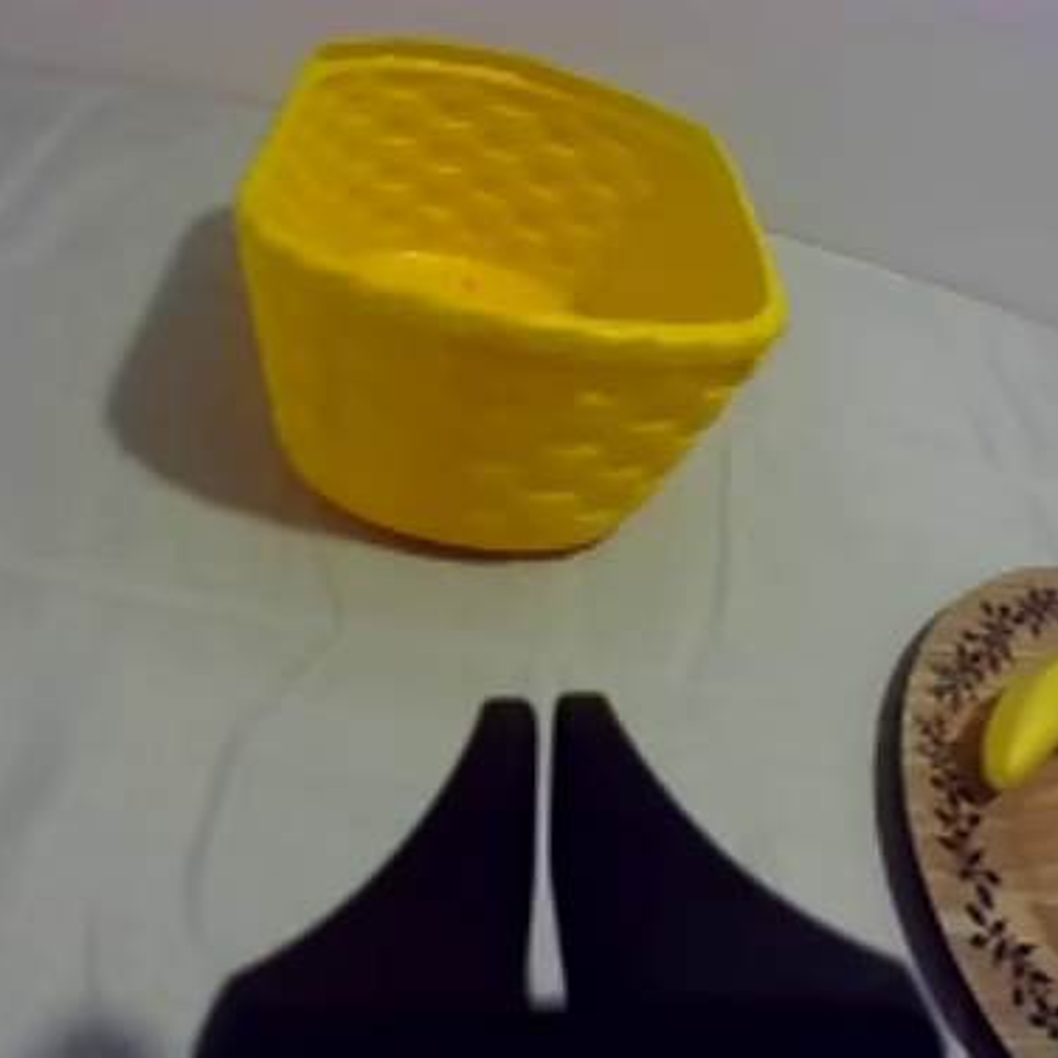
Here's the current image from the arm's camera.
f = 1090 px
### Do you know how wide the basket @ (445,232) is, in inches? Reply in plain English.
To fit around the basket @ (445,232), the fingers should spread 6.8 in.

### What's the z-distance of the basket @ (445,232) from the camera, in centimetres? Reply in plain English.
In this image, the depth of the basket @ (445,232) is roughly 52.6 cm.

